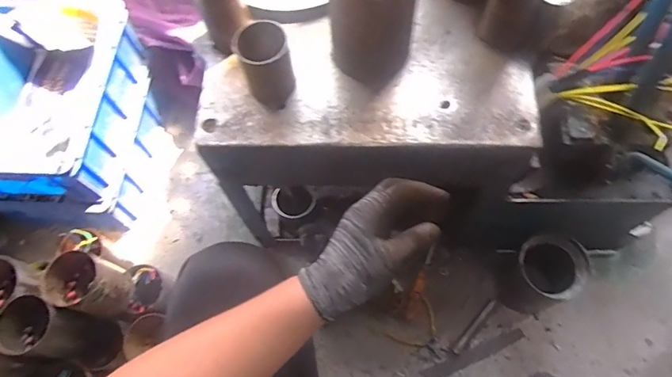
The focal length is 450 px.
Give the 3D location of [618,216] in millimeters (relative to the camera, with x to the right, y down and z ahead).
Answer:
(528, 53, 849)

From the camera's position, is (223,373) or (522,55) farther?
(522,55)

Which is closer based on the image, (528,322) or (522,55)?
(522,55)

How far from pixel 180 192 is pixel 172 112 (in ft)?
0.651

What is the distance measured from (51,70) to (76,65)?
5.4 cm

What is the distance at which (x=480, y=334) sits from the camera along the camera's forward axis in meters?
0.908

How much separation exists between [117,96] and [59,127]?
27.5cm

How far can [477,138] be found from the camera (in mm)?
591

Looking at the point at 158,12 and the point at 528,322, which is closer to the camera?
the point at 528,322

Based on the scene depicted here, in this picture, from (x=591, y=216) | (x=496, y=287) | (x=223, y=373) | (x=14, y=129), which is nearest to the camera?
(x=223, y=373)

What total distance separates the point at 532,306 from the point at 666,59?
528mm

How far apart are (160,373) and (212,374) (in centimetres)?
4.6

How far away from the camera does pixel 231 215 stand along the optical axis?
105.7 centimetres

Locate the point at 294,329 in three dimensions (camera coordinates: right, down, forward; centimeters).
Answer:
(-4.0, 13.7, 44.2)

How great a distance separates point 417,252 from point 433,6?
1.420ft

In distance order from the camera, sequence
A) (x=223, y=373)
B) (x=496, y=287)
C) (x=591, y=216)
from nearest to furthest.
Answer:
1. (x=223, y=373)
2. (x=591, y=216)
3. (x=496, y=287)

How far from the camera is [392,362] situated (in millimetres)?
900

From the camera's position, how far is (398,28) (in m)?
0.604

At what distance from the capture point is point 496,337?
90.4cm

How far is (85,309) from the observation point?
75.2cm

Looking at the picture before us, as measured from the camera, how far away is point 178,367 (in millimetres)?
414

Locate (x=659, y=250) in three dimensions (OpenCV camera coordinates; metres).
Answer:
(0.678, 0.130, 0.952)

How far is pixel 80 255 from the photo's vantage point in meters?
0.778
